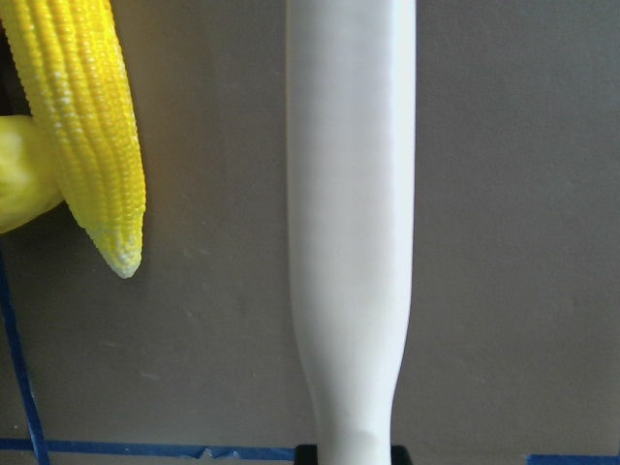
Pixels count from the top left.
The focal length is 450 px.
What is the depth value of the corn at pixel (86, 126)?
8.7 inches

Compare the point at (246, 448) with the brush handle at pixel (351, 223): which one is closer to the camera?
The brush handle at pixel (351, 223)

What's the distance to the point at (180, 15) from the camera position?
9.8 inches

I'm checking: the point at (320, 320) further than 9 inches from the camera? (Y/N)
N

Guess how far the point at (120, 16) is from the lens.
9.9 inches

